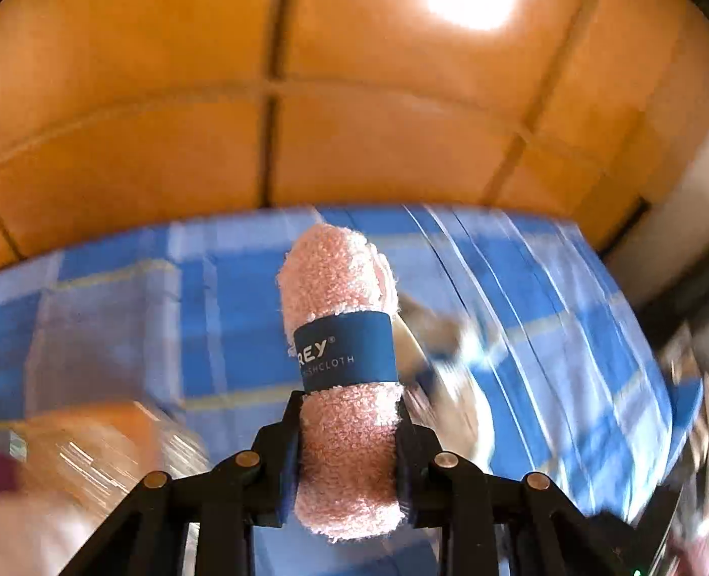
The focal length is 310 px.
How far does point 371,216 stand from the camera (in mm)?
400

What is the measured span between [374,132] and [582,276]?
1.484ft

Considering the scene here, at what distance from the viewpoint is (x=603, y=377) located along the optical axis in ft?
1.109

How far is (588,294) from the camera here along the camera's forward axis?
17.48 inches

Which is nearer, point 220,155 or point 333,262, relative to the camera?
point 333,262

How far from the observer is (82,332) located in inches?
8.30

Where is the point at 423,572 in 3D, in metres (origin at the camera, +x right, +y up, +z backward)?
(0.057, -0.220, -0.162)

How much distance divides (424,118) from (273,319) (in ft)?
0.989

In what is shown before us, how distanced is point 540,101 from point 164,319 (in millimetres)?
566

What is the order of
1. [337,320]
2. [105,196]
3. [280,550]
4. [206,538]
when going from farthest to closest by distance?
[105,196]
[280,550]
[337,320]
[206,538]

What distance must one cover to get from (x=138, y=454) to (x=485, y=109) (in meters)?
0.541

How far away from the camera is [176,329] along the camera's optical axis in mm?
241

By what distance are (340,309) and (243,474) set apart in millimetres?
66

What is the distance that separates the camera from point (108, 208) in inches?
10.74

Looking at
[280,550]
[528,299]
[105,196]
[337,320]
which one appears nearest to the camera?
[337,320]

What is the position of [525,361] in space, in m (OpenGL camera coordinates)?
(0.202, -0.082, -0.318)

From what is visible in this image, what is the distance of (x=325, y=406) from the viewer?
0.099m

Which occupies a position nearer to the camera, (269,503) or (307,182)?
(269,503)

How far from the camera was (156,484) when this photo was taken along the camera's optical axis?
56 mm

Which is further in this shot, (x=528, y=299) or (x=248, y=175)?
(x=528, y=299)

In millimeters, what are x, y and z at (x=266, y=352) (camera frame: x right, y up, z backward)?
(-76, -55, -254)

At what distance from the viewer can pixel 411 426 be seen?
94 mm

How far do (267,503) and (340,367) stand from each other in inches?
2.09
